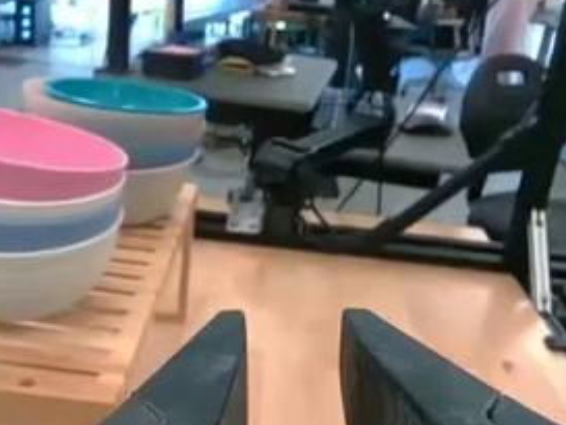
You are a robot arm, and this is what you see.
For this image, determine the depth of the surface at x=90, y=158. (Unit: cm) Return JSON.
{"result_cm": 49.0}
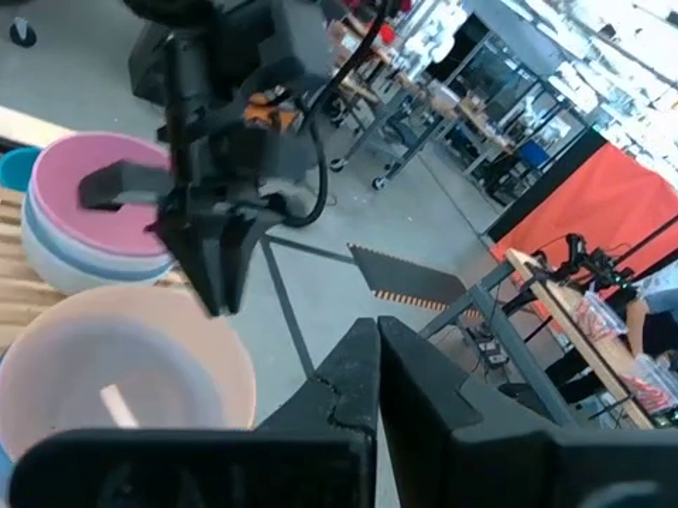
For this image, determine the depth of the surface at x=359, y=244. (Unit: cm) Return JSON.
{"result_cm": 333.3}
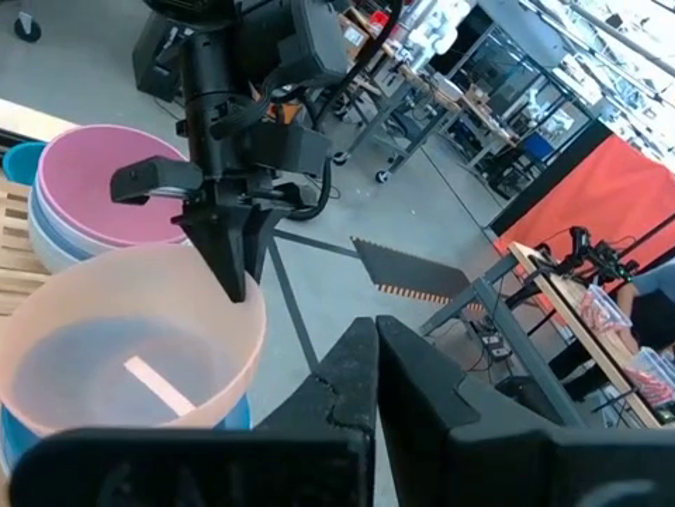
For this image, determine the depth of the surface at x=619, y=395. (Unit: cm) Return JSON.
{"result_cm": 219.3}
